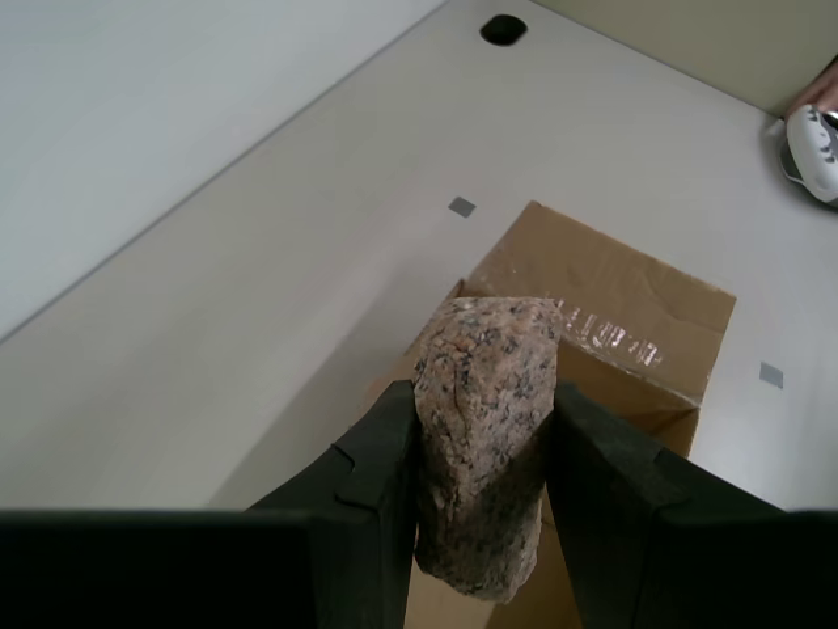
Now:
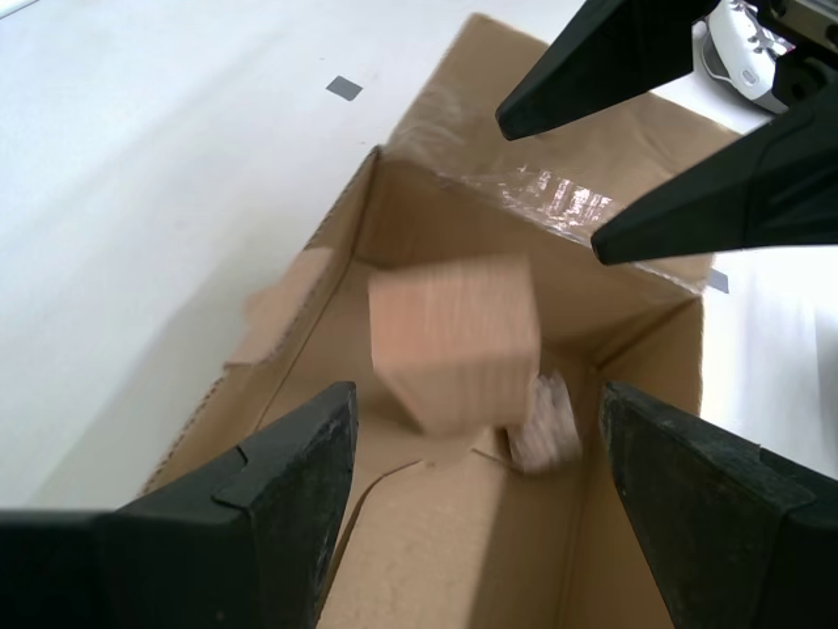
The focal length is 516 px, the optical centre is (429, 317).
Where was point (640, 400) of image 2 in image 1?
on the gripper
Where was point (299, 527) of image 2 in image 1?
on the gripper
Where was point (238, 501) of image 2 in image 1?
on the gripper
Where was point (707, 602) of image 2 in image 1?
on the gripper
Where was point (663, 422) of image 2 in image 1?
on the gripper
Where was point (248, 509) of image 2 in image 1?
on the gripper
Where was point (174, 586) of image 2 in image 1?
on the gripper
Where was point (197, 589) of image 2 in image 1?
on the gripper
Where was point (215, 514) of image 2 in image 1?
on the gripper
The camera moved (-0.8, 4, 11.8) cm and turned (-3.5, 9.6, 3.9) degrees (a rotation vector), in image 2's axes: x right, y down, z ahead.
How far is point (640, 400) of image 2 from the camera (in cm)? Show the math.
Same point in image 1: it moves with the camera, so can't triangulate
Depth ≈ 9.3 cm
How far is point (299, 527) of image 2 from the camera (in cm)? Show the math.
Same point in image 1: it moves with the camera, so can't triangulate
Depth ≈ 7.3 cm
